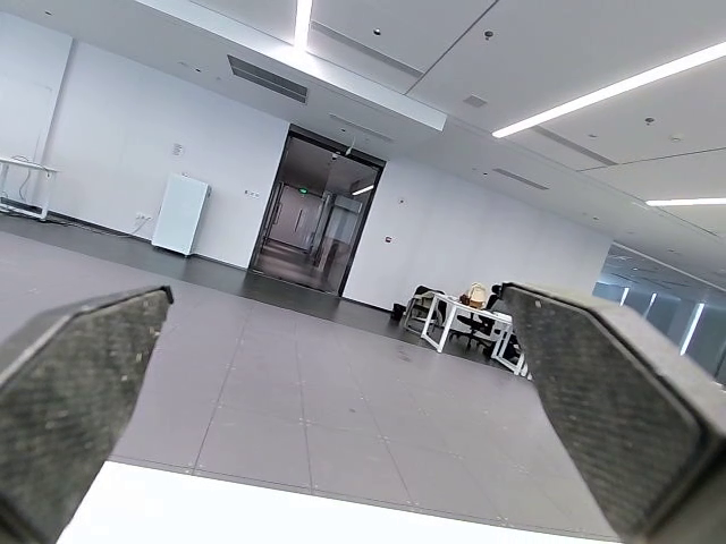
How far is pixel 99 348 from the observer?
0.069 m

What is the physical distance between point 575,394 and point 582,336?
0.040 feet

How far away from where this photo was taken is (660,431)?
0.164ft

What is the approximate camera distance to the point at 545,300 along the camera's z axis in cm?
7.7

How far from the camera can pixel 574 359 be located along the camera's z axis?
2.68 inches

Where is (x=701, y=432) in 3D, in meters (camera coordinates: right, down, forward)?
(0.045, 0.019, 0.045)

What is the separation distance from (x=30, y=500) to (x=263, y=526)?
37.5 cm

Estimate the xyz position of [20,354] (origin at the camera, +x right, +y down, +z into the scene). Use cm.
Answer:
(-5.2, 1.1, 5.2)

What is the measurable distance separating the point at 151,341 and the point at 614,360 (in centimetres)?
10.3

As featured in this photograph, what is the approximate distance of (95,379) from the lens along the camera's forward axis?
0.223 feet

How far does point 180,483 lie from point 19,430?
402mm

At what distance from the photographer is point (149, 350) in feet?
0.293

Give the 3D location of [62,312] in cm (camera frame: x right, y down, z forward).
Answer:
(-5.4, 0.5, 6.3)

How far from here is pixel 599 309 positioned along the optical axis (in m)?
0.065

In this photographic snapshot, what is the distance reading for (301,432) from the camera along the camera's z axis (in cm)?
169.2

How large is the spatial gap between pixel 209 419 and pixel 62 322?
173.0 cm

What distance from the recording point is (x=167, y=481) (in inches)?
14.46

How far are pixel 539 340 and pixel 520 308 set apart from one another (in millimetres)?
10
